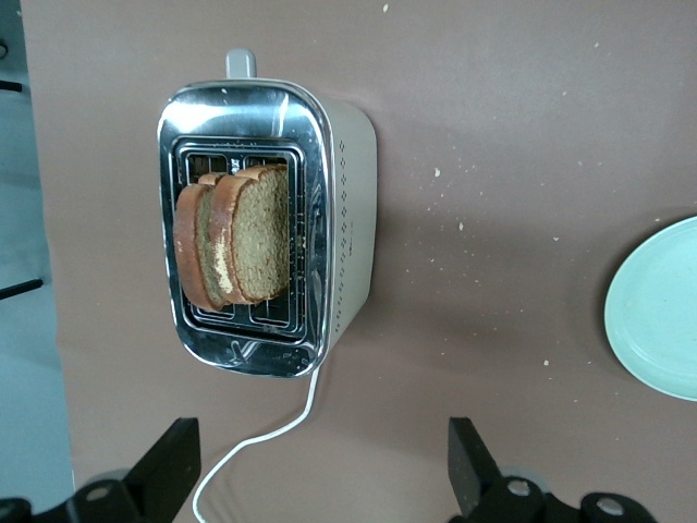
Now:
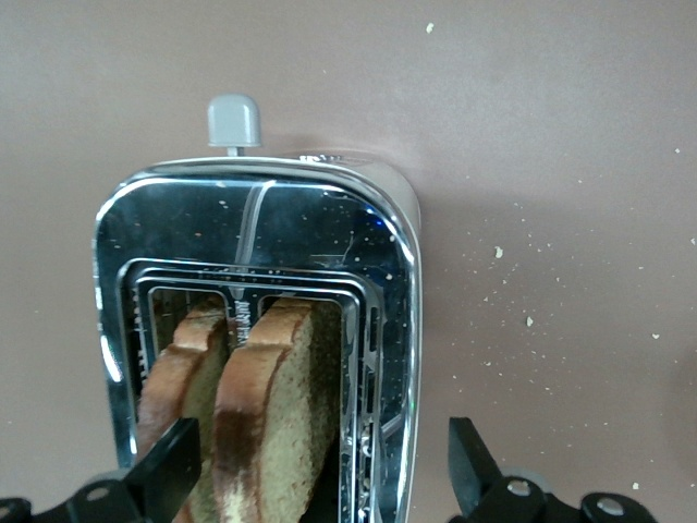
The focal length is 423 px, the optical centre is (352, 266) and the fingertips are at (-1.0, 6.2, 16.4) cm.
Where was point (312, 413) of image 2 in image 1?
[276, 238]
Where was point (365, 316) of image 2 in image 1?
[300, 168]
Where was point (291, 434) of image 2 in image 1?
[258, 235]
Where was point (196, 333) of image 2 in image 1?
[209, 178]
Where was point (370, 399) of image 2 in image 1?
[304, 219]
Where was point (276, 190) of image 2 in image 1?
[252, 93]
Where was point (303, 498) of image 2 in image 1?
[268, 287]
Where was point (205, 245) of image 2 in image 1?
[216, 126]
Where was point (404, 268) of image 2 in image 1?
[318, 135]
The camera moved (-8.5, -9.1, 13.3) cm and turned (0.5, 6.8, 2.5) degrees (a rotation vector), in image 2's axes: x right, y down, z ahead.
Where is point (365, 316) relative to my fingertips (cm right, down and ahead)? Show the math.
Match in image 1: (300, 168)
Lens distortion: small
Corrected for the turn = (300, 168) rotated by (-0.5, -6.8, -2.5) degrees = (244, 173)
Disparity in y = 173 − 316 = -143 px
Pixels from centre = 173 − 266 = -93 px
Depth = (focal length × move down − pixels from centre × move ahead) / disparity = (423 × (-9.1) − (-93) × 13.3) / (-143) = (-3849.3 − (-1236.9)) / (-143) = -2612.4 / (-143) = 18.3 cm
Right of the camera = (x − centre x) × depth / focal length = (365 − 352) × 18.3 / 423 = 0.6 cm
Down from the camera = (y − centre y) × depth / focal length = (316 − 266) × 18.3 / 423 = 2.2 cm
Offset = (right, down, depth) − fingertips = (0.6, 2.2, 18.3) − (-1.0, 6.2, 16.4) = (1.6, -4.0, 1.9) cm
Would the fingertips close on that exact spot? no
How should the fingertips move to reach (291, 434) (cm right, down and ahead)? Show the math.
Match in image 1: (258, 235)
Lens distortion: small
Corrected for the turn = (258, 235) rotated by (-0.5, -6.8, -2.5) degrees = (202, 243)
Disparity in y = 243 − 434 = -191 px
Pixels from centre = 243 − 266 = -23 px
Depth = (focal length × move down − pixels from centre × move ahead) / disparity = (423 × (-9.1) − (-23) × 13.3) / (-191) = (-3849.3 − (-305.9)) / (-191) = -3543.4 / (-191) = 18.6 cm
Right of the camera = (x − centre x) × depth / focal length = (291 − 352) × 18.6 / 423 = -2.7 cm
Down from the camera = (y − centre y) × depth / focal length = (434 − 266) × 18.6 / 423 = 7.4 cm
Offset = (right, down, depth) − fingertips = (-2.7, 7.4, 18.6) − (-1.0, 6.2, 16.4) = (-1.7, 1.2, 2.2) cm
Would the fingertips close on that exact spot? no
